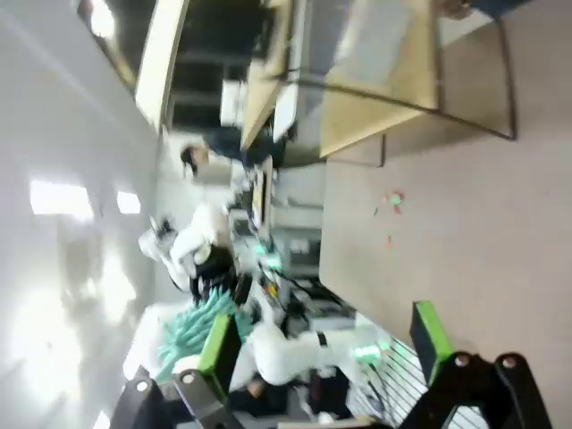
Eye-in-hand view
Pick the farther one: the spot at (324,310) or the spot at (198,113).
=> spot at (198,113)
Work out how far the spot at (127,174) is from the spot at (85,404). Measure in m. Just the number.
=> 3.27
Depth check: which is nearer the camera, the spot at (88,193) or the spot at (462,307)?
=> spot at (462,307)
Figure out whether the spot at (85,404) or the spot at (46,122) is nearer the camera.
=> spot at (46,122)
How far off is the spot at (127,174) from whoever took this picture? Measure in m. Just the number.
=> 4.53
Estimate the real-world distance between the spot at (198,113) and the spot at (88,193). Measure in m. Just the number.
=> 3.63
